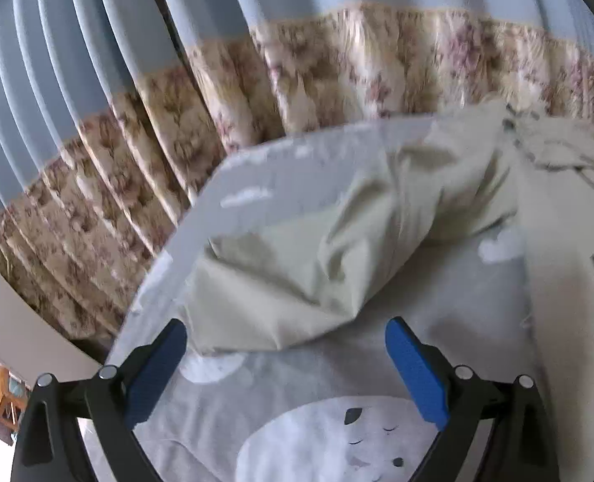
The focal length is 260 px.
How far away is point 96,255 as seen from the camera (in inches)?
31.48

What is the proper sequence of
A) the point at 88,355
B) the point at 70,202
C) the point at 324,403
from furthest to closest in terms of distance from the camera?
the point at 88,355, the point at 70,202, the point at 324,403

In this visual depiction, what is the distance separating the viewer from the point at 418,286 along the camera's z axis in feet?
0.54

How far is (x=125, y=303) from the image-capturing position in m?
0.98

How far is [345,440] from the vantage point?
10.2cm

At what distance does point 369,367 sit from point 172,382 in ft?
0.45

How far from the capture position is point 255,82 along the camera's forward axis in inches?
19.78

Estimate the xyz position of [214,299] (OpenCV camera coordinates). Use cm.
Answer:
(-5.8, 4.1, 17.0)

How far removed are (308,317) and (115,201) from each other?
2.536 feet

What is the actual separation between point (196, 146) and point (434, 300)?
59.8 cm

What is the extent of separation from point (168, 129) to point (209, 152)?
0.13 meters

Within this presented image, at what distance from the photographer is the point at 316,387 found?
0.13 metres

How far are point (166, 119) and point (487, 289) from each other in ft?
2.07

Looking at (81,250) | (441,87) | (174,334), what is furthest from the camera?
(81,250)

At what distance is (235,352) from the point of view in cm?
16.3

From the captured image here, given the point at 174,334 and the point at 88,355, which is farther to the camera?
the point at 88,355

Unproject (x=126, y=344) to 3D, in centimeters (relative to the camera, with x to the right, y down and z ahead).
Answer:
(-16.1, 9.9, 19.0)

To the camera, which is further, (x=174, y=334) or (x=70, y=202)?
(x=70, y=202)

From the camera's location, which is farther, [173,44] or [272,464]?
[173,44]

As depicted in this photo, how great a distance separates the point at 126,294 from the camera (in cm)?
94.2

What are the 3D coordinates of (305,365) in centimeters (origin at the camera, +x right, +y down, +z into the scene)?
(0.6, 7.6, 14.4)

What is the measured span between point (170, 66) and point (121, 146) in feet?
0.84

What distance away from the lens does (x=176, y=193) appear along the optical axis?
0.60 m
